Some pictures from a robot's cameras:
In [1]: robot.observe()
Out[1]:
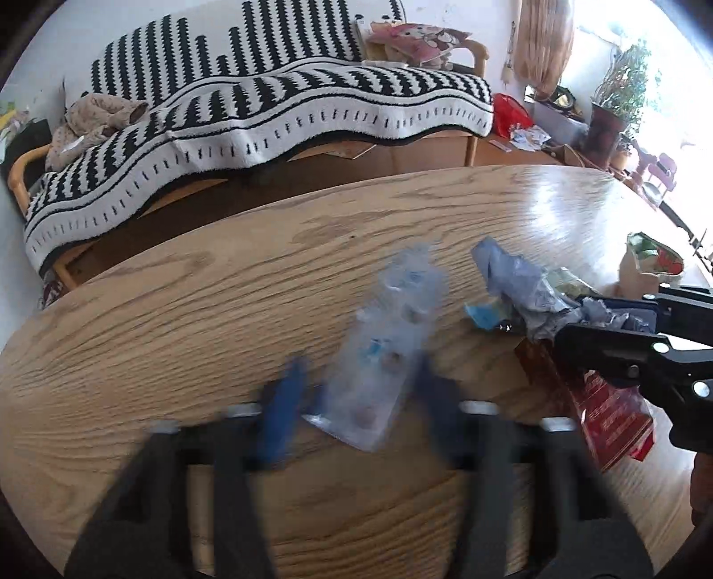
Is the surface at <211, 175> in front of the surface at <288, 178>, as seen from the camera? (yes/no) yes
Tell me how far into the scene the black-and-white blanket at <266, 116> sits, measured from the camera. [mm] 520 mm
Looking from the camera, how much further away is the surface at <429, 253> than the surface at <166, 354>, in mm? 50 mm
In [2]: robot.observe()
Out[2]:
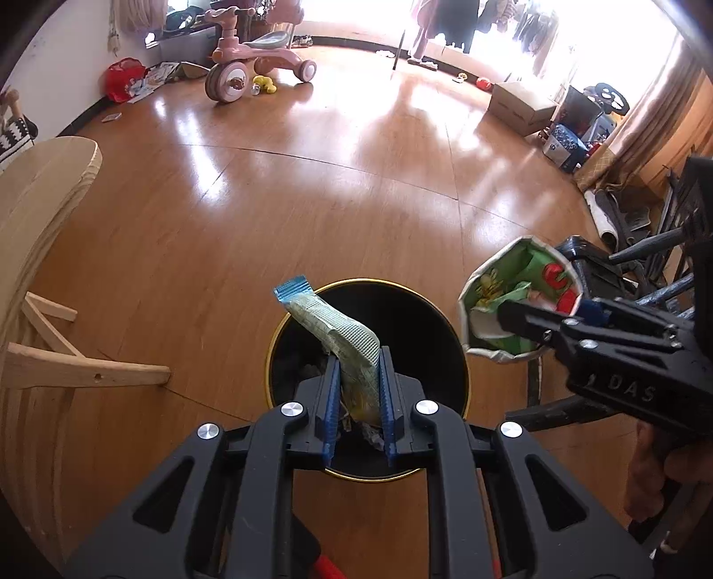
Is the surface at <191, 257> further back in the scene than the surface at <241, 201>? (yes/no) no
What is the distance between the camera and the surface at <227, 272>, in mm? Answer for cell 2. 582 mm
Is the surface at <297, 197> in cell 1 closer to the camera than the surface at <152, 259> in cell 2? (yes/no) yes
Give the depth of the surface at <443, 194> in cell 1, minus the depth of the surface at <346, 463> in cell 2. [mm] -61 mm
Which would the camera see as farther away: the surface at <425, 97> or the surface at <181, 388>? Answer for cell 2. the surface at <425, 97>
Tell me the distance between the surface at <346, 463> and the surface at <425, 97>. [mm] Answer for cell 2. 1876 mm
